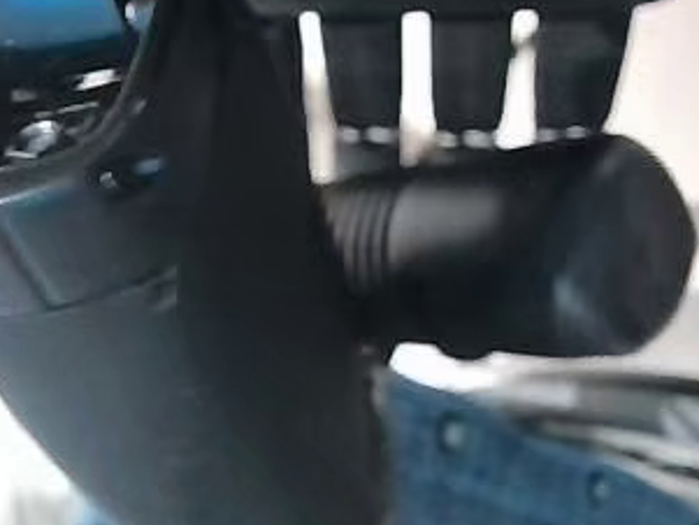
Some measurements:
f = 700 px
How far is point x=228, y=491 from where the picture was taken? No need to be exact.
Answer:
Roughly 8 cm
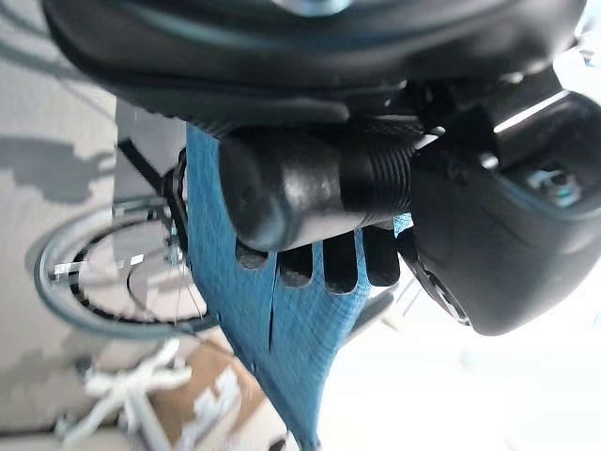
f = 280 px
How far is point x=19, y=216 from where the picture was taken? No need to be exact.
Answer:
Roughly 67 cm
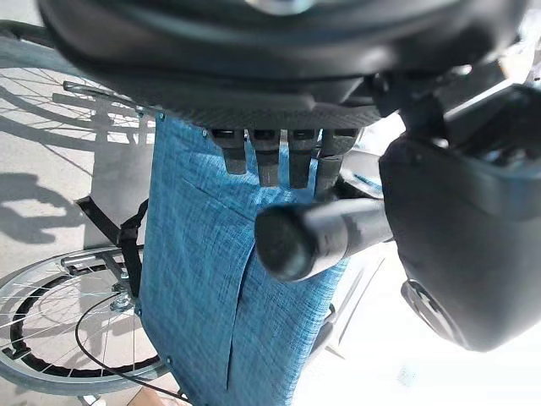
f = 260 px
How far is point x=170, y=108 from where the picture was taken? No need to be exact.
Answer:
Roughly 6 cm
